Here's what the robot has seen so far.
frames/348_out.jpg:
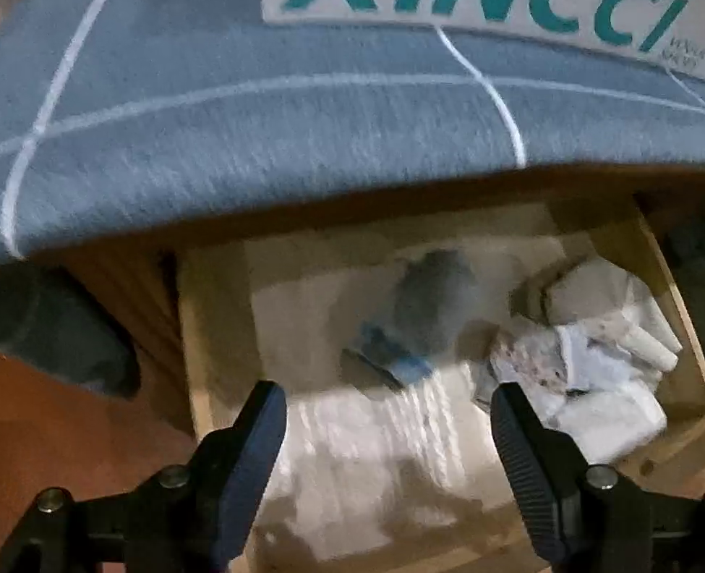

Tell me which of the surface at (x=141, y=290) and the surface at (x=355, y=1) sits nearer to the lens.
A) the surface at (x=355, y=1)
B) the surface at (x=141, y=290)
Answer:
A)
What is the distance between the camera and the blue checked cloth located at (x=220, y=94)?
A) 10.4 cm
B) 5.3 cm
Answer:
A)
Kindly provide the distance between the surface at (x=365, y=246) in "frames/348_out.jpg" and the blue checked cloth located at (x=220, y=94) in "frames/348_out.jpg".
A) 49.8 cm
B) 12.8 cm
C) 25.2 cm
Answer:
C)
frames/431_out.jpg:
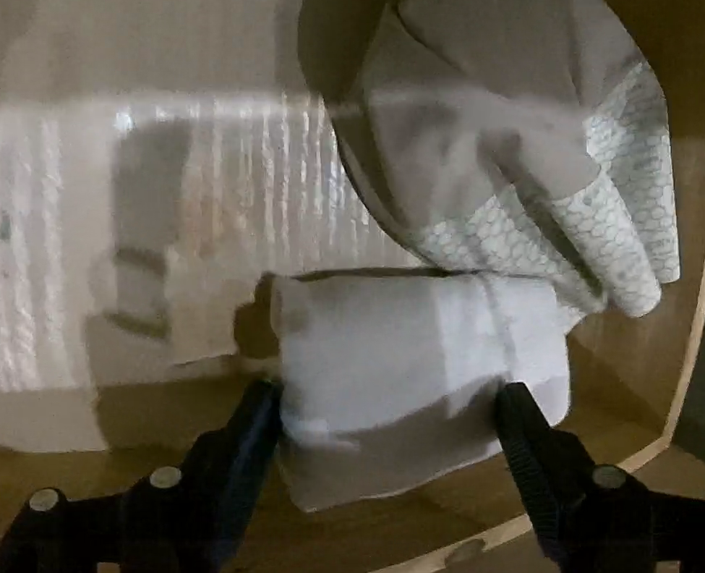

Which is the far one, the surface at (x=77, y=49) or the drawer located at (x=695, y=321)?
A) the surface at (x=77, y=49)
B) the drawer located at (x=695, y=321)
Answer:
B)
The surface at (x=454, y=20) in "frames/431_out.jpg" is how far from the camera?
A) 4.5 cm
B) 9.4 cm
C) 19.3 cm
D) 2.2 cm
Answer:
B)
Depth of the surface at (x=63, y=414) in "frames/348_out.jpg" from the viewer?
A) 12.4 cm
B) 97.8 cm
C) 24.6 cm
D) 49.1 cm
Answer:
D)
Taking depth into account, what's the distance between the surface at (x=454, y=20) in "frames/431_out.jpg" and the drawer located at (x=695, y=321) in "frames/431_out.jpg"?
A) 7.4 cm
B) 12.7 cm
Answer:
B)
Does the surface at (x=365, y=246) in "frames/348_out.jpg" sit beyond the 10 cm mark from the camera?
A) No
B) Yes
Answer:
B)
